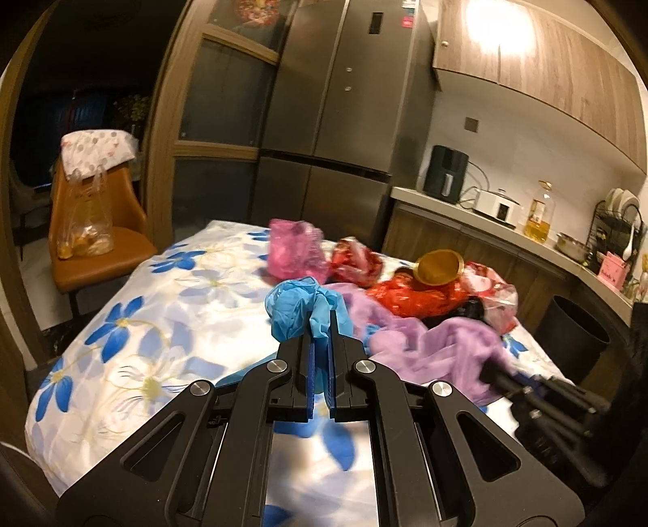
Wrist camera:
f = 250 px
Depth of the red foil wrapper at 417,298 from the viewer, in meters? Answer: about 0.29 m
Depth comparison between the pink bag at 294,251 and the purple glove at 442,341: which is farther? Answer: the pink bag
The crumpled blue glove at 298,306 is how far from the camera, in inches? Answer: about 5 in
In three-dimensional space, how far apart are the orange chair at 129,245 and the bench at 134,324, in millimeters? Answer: about 754 mm
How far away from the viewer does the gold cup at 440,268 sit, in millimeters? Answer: about 326 mm
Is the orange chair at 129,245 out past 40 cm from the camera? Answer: yes
